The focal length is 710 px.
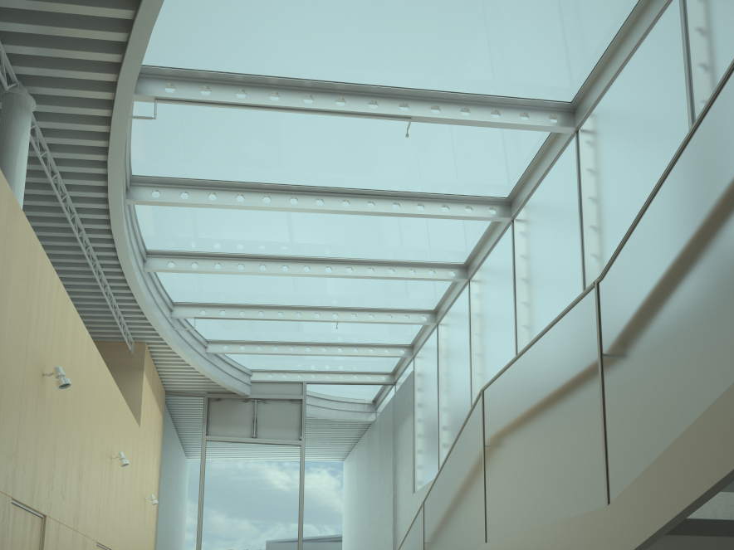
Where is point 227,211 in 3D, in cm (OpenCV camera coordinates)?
(-166, -70, 914)

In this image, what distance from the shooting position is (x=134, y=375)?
1137 centimetres

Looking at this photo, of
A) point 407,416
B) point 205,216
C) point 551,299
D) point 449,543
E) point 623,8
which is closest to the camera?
point 449,543

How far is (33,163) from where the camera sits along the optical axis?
23.8 feet

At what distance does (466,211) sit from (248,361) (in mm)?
6691

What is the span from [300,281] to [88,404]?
13.8 ft

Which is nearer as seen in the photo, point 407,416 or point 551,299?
point 551,299

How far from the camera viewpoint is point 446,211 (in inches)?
369

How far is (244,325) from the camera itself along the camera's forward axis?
1251 cm

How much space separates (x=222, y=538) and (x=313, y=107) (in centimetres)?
911

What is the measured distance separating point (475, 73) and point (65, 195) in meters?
4.13

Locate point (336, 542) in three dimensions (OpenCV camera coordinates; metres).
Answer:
(-0.64, 5.23, 13.47)

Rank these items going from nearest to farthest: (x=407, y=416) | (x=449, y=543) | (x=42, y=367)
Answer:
1. (x=449, y=543)
2. (x=42, y=367)
3. (x=407, y=416)

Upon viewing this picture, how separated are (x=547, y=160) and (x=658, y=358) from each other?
5897 millimetres

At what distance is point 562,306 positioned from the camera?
7.31m

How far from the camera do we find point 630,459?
266 cm

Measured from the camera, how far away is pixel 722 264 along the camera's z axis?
2.36 meters

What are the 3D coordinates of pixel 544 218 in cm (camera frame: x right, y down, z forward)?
(193, -58, 816)

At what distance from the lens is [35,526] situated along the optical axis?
18.3ft

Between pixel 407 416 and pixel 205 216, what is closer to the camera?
pixel 205 216

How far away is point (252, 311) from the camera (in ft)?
38.4

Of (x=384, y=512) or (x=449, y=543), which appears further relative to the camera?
(x=384, y=512)

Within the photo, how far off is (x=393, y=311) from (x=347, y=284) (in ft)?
4.32
